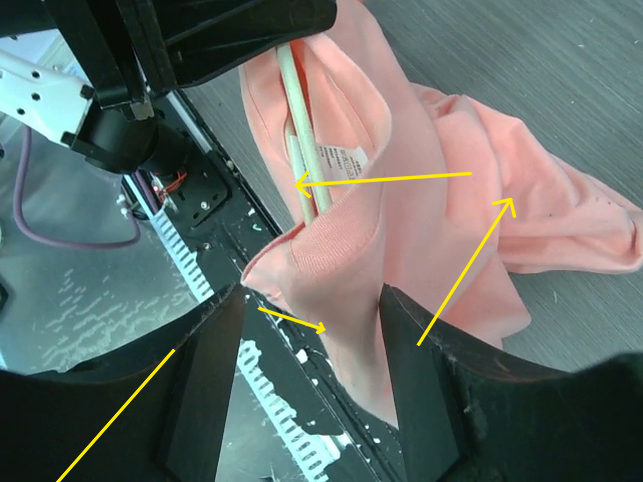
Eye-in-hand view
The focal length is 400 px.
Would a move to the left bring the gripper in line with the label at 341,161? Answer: No
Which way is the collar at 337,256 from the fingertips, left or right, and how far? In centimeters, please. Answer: 1.0 centimetres right
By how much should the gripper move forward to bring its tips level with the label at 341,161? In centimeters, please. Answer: 7.1 centimetres
